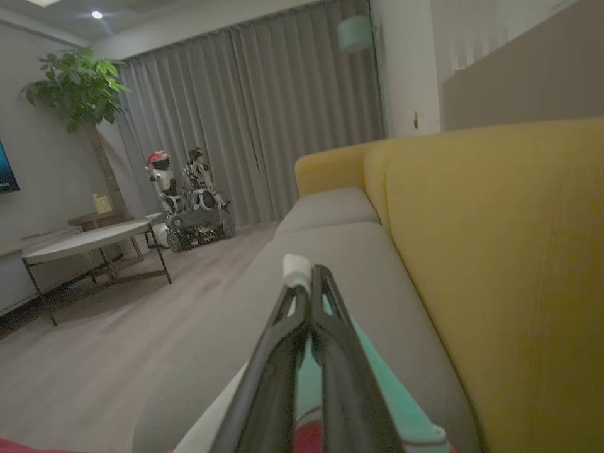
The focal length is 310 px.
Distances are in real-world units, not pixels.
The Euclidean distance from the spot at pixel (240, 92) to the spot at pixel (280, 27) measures 77cm.
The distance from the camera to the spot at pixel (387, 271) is 82cm.
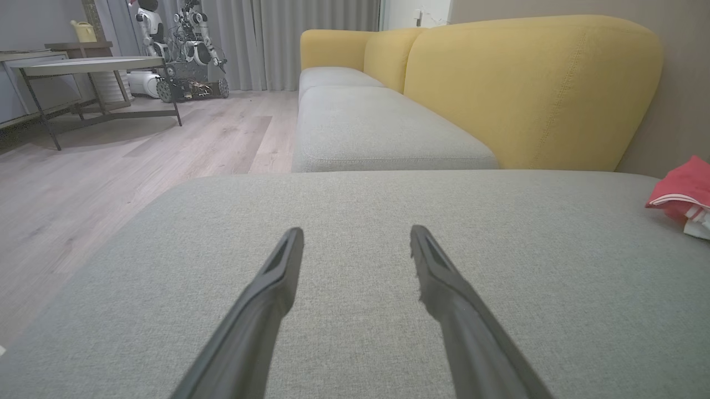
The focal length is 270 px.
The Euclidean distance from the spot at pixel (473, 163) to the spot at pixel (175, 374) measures 74cm.
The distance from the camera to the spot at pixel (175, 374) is 20cm.
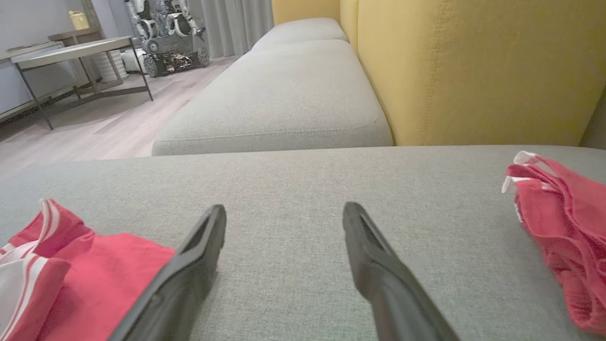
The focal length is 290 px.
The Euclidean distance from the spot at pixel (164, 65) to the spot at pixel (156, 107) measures 128cm.
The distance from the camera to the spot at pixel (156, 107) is 208cm.
